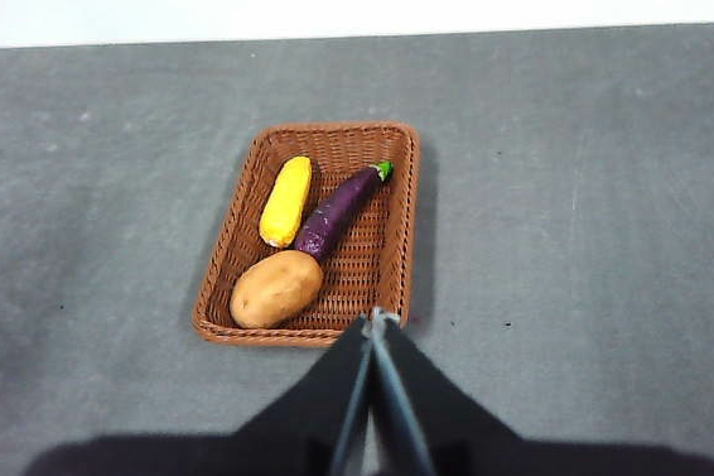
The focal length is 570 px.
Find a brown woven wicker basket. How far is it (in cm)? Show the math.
Location: (367, 270)
Edges: (222, 227), (413, 240)
Size in the image = sqrt((413 - 222)**2 + (240 - 227)**2) = 191 px
True size ~ 19.3 cm
Depth = focal length * true size / size in the image = 570 * 19.3 / 191 = 57.6 cm
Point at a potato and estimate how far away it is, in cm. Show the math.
Location: (284, 282)
Edges: (231, 313), (318, 265)
Size in the image = sqrt((318 - 231)**2 + (313 - 265)**2) = 99 px
True size ~ 8.9 cm
Depth = focal length * true size / size in the image = 570 * 8.9 / 99 = 51.2 cm
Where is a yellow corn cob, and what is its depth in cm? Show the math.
Location: (281, 219)
Edges: (271, 195), (303, 206)
Size in the image = sqrt((303 - 271)**2 + (206 - 195)**2) = 34 px
True size ~ 3.6 cm
Depth = focal length * true size / size in the image = 570 * 3.6 / 34 = 60.4 cm
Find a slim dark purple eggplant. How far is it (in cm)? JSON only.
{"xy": [321, 232], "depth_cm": 56.3}
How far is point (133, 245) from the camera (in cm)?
63.9
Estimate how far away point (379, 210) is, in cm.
63.4
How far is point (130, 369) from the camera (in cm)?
54.0
